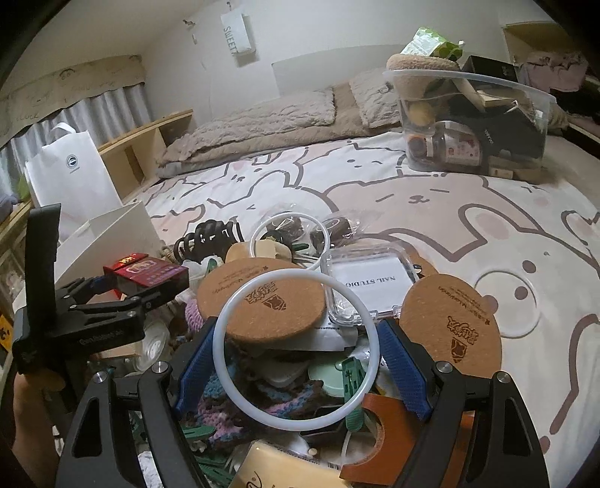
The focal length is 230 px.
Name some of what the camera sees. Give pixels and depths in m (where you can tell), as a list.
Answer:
- cork coaster (262,304): 0.154 m
- container (472,124): 0.283 m
- white ring (296,349)

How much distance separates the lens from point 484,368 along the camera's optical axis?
0.104 meters

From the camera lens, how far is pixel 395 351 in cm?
8.8

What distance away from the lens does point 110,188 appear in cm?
53.0

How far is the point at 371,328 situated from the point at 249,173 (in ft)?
1.937

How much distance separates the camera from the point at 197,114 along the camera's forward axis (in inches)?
43.91

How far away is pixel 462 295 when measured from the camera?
0.447ft

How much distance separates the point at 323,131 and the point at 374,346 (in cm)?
77.0

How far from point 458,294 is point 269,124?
857 millimetres

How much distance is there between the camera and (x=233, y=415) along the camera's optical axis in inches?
4.26

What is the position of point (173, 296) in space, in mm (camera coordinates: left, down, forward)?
(112, 33, 178)

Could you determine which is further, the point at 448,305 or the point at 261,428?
the point at 448,305

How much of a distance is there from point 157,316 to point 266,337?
126mm

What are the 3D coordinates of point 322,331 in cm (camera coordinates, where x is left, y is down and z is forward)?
(-1.3, 4.8, 14.7)

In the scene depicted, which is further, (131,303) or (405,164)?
(405,164)

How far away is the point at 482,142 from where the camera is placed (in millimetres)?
292

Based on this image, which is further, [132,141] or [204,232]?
[132,141]

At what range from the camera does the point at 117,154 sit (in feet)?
2.795
